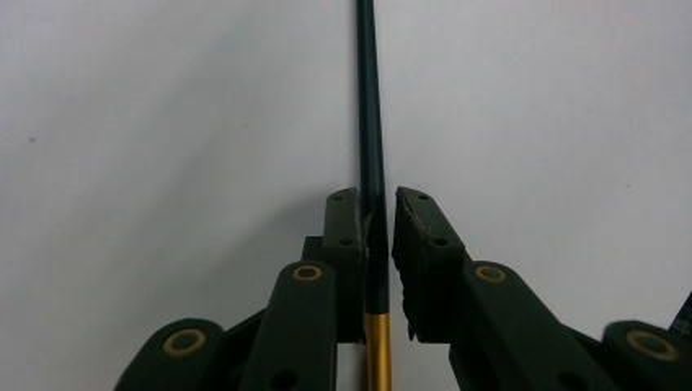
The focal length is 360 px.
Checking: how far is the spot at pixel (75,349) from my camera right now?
10.4 cm.
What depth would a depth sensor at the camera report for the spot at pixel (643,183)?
12.9 cm.
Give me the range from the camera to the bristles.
This photo doesn't show any bristles.
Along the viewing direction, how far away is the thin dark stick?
11.2 cm.
